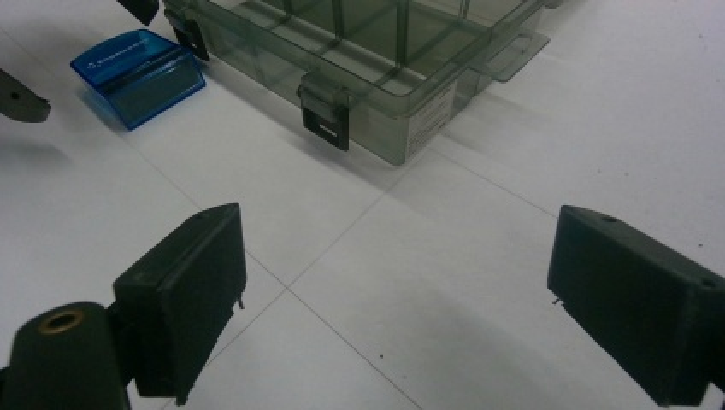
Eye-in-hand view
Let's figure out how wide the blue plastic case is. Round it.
approx. 5 cm
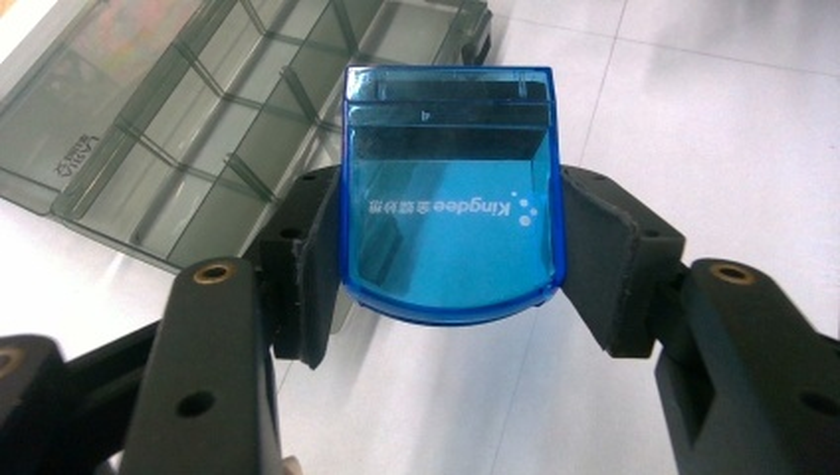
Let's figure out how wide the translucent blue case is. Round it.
approx. 5 cm
